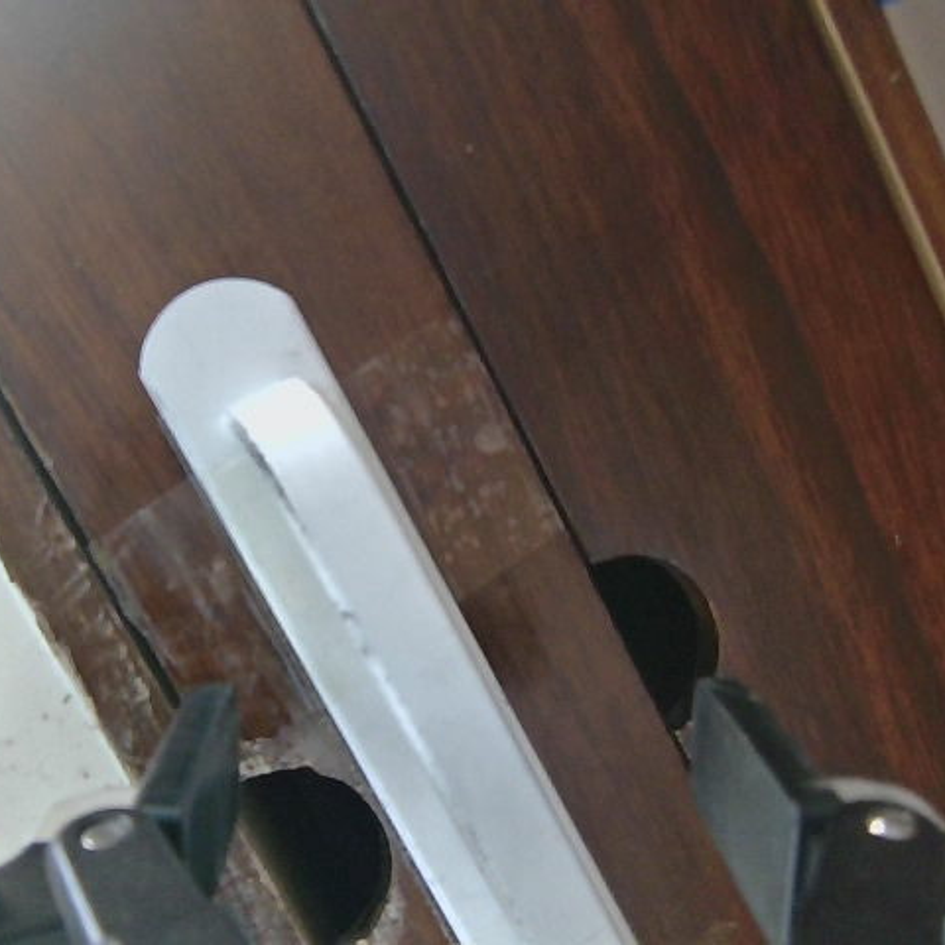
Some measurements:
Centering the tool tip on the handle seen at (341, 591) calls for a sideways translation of 0.8 inches to the left.
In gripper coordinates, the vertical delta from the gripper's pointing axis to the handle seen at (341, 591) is 1.0 inches up.
